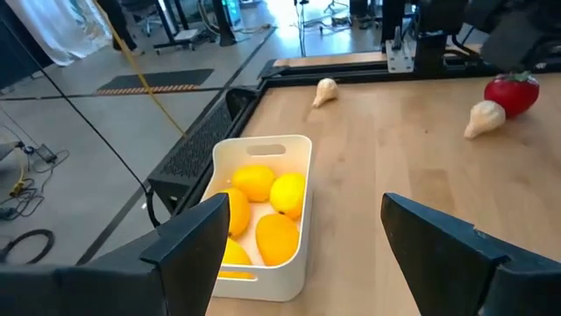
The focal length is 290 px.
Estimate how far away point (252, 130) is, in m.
0.567
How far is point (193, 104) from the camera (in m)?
2.661
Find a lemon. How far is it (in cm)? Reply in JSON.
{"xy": [254, 176], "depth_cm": 39.0}
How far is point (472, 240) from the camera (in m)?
0.067
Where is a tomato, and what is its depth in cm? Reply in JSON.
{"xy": [513, 89], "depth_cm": 43.4}
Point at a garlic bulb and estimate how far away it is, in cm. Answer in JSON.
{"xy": [487, 117], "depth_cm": 42.1}
